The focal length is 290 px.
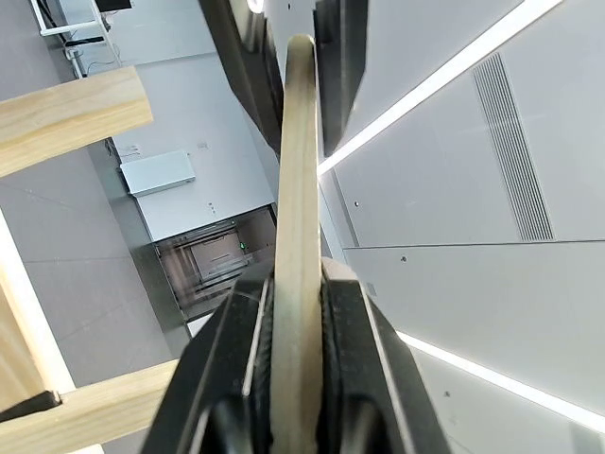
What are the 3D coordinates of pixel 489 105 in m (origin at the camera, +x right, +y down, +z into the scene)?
(1.034, -0.765, 1.576)

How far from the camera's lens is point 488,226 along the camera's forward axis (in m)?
1.787

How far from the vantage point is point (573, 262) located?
142.9 centimetres

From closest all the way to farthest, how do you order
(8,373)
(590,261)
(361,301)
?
1. (361,301)
2. (8,373)
3. (590,261)

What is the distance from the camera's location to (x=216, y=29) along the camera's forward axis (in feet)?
0.290

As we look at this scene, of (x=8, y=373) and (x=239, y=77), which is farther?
(x=8, y=373)

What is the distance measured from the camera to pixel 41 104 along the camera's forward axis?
0.427ft

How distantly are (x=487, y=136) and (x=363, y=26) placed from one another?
6.368 feet

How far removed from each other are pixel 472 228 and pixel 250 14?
2.139 metres

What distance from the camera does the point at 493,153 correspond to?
5.343ft

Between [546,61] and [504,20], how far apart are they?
0.993 ft

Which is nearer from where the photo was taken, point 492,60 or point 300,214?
point 300,214

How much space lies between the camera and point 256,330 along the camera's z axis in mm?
62

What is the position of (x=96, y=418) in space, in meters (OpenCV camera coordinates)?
(-0.097, 0.083, 0.136)

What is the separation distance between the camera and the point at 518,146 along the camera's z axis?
1.501 meters

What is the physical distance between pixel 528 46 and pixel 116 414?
6.342ft

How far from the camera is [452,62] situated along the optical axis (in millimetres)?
1674

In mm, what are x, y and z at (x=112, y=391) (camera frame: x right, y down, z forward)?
(-95, 74, 145)

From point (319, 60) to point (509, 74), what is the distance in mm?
1873

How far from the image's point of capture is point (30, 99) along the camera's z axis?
12.8 centimetres

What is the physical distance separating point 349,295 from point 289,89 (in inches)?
3.06

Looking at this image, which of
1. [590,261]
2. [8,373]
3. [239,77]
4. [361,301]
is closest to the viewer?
[361,301]
